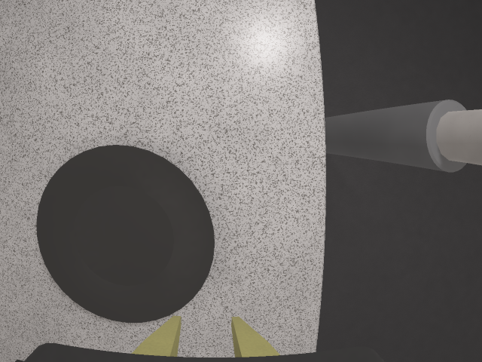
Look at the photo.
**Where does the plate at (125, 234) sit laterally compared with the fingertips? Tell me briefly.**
0.089 m to the left.

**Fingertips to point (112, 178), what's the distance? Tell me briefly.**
Point (112, 178) is 0.235 m away.

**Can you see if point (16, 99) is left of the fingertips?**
Yes

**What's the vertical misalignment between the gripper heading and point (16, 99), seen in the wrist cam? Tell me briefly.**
0.147 m up in the wrist view.

